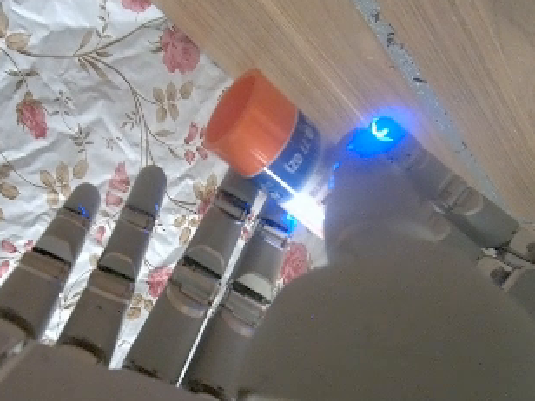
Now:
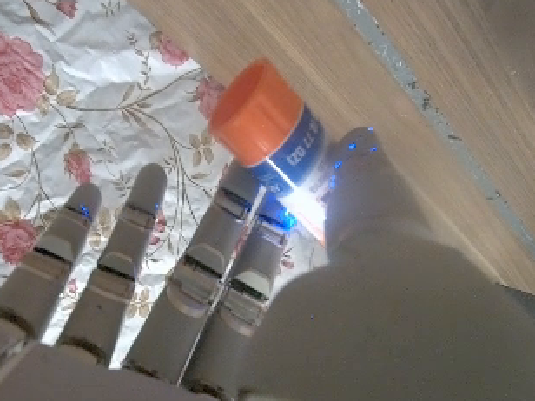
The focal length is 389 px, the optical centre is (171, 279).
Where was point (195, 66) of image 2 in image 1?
[158, 14]
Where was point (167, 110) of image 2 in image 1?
[129, 60]
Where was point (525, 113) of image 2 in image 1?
[489, 42]
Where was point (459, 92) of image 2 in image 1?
[423, 22]
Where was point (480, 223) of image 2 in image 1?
hidden
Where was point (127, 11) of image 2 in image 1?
out of view
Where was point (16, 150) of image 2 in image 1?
out of view
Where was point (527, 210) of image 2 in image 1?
[492, 163]
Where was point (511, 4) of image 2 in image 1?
out of view
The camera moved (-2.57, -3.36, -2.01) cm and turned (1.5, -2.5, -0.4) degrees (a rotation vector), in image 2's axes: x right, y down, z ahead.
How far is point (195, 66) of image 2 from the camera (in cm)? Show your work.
In image 1: (158, 14)
Lens distortion: small, but non-square pixels can throw off triangulation
Estimated depth ≈ 52.2 cm
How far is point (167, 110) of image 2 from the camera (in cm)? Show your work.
In image 1: (129, 60)
Lens distortion: small, but non-square pixels can throw off triangulation
Estimated depth ≈ 51.8 cm
